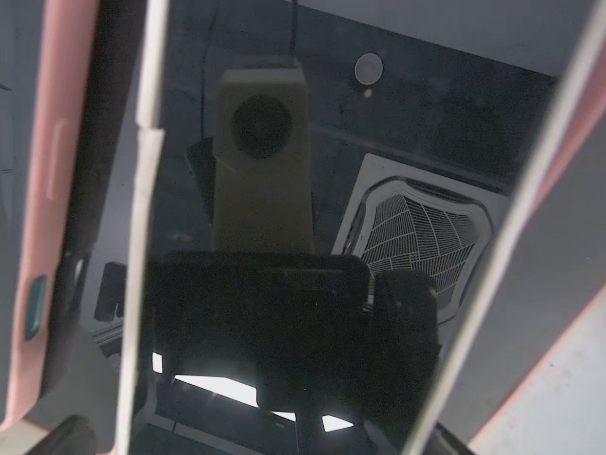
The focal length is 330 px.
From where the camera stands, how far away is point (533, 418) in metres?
0.149

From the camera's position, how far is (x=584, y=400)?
141 mm

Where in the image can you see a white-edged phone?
(295, 175)

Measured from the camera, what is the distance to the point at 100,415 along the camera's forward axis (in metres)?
0.135

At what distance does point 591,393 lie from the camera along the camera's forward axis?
5.53 inches

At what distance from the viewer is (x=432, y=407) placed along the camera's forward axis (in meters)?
0.074

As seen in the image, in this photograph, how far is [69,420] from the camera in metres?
0.076

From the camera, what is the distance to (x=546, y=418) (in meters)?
0.147

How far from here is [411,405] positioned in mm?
74
